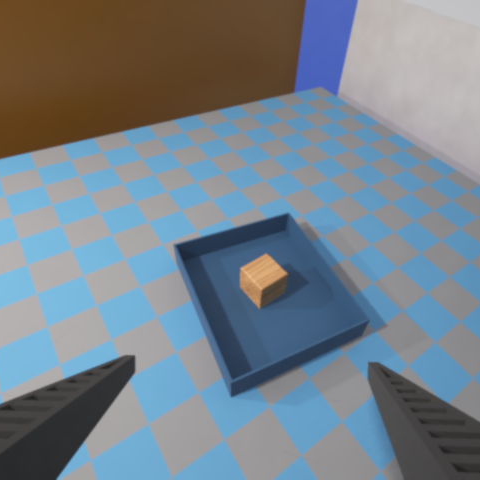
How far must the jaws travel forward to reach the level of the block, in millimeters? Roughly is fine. 216 mm
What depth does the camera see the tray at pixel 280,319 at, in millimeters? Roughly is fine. 372 mm
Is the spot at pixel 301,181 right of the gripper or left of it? right
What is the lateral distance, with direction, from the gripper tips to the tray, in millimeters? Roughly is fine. right: 8 mm
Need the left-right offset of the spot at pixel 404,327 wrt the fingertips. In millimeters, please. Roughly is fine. right: 142 mm
